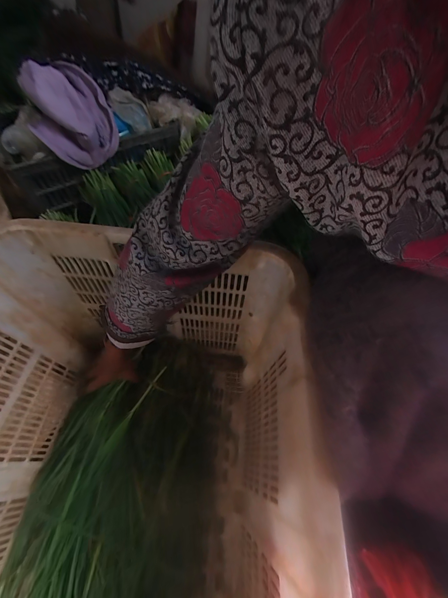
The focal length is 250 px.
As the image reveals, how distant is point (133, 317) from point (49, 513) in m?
0.383

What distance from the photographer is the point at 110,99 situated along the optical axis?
69.7 cm

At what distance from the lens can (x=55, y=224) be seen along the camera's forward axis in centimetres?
36.6

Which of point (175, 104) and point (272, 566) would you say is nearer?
point (272, 566)

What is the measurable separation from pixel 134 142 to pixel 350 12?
79.8 centimetres

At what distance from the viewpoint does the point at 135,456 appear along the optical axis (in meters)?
0.455

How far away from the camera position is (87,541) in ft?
1.313

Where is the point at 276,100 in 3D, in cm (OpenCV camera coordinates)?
(2.8, -10.6, 13.2)

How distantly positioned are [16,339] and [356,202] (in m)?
0.522

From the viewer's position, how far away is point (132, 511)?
0.419m

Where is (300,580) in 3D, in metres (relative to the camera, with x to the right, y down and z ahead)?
(0.066, 0.243, 0.213)

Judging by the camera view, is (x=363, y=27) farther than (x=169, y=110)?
No

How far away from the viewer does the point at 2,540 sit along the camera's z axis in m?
0.418

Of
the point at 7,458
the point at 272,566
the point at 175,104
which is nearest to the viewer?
the point at 272,566

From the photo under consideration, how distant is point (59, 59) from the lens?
64.9 centimetres

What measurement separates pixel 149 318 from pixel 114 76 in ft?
2.409

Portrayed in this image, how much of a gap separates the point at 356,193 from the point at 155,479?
53.0 centimetres

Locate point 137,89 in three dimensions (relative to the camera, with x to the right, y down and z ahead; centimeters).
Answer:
(-24.7, -59.7, 70.4)

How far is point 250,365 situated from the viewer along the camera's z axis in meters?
0.547

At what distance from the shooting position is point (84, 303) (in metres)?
0.520

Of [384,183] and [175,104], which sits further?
[175,104]

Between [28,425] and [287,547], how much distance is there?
47.9 cm

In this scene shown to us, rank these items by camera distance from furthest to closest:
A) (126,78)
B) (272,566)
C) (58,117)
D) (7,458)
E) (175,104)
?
(175,104) > (126,78) > (58,117) > (7,458) > (272,566)
